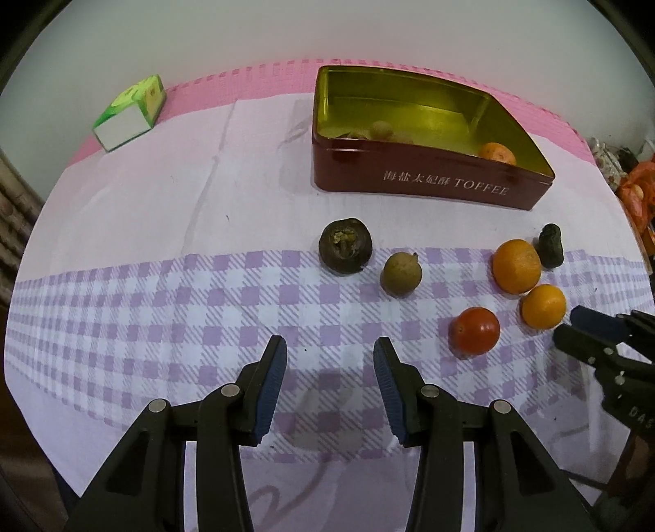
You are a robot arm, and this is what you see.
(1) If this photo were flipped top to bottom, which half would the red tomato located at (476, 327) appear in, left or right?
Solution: right
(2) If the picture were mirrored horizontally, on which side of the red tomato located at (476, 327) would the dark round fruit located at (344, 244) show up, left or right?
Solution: right
